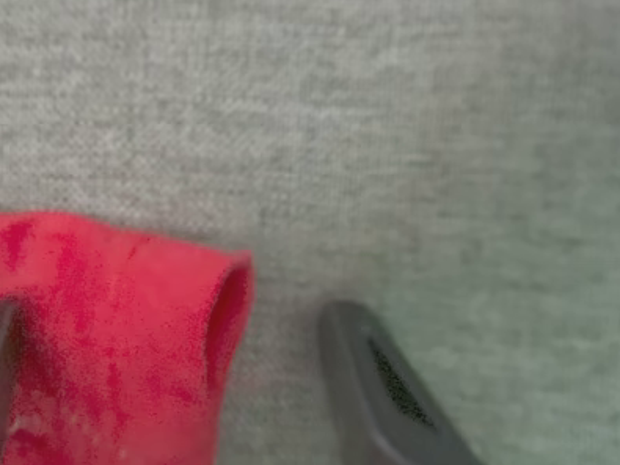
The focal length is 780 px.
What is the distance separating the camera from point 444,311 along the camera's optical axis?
94 mm

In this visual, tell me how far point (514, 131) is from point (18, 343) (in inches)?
2.56

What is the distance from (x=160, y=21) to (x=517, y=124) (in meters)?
0.04

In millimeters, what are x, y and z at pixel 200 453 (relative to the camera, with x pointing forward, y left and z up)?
(93, 13, -27)

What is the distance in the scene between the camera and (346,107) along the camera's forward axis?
3.79 inches

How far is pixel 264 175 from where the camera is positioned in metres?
0.10

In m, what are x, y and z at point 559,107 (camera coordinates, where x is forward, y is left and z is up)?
(0.095, -0.028, 0.014)

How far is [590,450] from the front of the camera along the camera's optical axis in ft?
0.30

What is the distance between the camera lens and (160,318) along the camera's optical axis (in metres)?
0.09

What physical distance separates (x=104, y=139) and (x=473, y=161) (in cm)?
4.5

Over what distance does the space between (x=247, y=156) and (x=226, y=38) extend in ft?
0.05

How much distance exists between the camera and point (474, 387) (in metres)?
0.09

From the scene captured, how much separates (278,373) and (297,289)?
0.01 metres

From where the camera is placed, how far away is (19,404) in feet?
0.31

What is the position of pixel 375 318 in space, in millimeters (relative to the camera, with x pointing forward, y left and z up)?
(92, -7, -10)

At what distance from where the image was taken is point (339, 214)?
95 mm

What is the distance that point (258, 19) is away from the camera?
9.8 centimetres

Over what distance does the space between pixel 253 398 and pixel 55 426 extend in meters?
0.03
